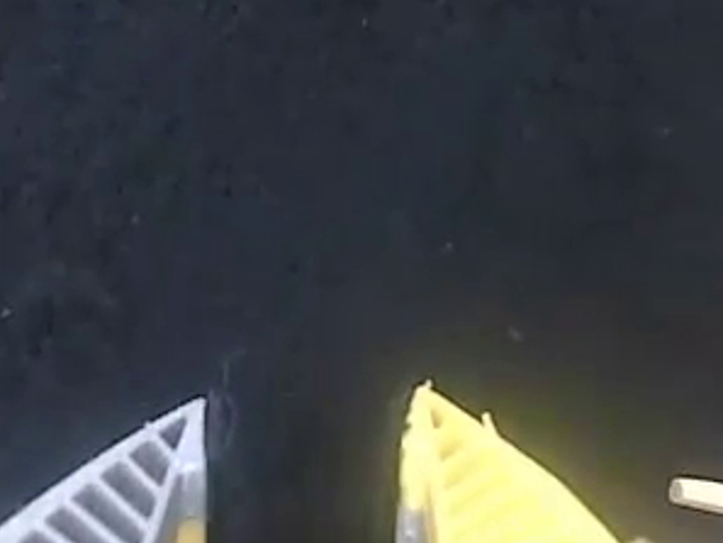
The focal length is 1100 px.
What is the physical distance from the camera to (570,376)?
170mm

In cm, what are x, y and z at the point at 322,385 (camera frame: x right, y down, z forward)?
(-0.6, 1.7, 16.0)

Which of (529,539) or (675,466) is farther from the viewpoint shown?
(675,466)

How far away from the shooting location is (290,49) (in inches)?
6.59

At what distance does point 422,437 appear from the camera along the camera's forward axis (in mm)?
130

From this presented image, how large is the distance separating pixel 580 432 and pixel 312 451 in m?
0.042

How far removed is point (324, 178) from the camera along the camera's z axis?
16.5 cm

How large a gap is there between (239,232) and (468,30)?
50mm

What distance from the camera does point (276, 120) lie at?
0.165m

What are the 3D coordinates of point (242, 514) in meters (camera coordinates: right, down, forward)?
(-0.017, 0.034, 0.154)

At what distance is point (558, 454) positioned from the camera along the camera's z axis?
167 millimetres

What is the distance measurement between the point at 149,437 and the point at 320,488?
1.58 inches

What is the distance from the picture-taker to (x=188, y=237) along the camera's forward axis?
0.159 m

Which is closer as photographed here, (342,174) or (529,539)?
(529,539)

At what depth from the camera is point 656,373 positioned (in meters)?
0.173

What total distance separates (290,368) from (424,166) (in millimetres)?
38

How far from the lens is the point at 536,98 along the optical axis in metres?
0.176

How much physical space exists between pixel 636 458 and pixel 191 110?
0.085 metres

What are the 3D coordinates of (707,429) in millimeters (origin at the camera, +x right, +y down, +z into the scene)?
(54, 25, 174)

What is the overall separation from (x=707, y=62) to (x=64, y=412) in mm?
117
